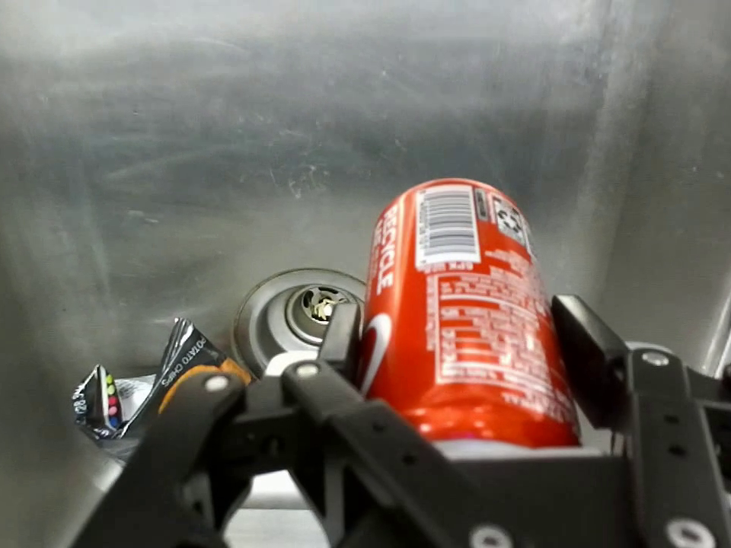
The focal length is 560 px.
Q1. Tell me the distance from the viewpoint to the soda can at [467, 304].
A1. Roughly 13.8 cm.

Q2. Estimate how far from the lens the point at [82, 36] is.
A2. Estimated at 27.8 cm.

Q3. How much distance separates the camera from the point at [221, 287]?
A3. 36.2 cm from the camera.

